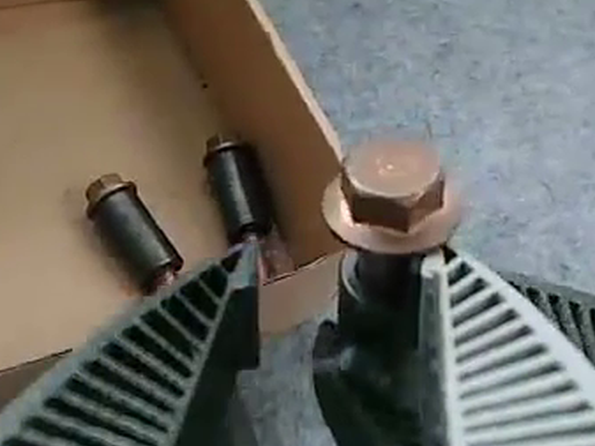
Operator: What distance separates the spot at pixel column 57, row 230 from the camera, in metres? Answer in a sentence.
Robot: The spot at pixel column 57, row 230 has a depth from the camera of 0.286 m.
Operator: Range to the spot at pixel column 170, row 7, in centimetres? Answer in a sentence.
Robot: The spot at pixel column 170, row 7 is at a depth of 34.8 cm.
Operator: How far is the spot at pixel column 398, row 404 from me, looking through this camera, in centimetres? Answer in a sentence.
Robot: The spot at pixel column 398, row 404 appears at a camera distance of 12.3 cm.
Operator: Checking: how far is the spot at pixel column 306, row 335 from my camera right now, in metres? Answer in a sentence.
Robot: The camera sees the spot at pixel column 306, row 335 at a depth of 0.284 m.
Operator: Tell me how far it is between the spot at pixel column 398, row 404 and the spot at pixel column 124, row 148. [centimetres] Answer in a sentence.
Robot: Going straight from the spot at pixel column 398, row 404 to the spot at pixel column 124, row 148 covers 21.1 cm.
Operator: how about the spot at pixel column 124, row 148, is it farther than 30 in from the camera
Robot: no
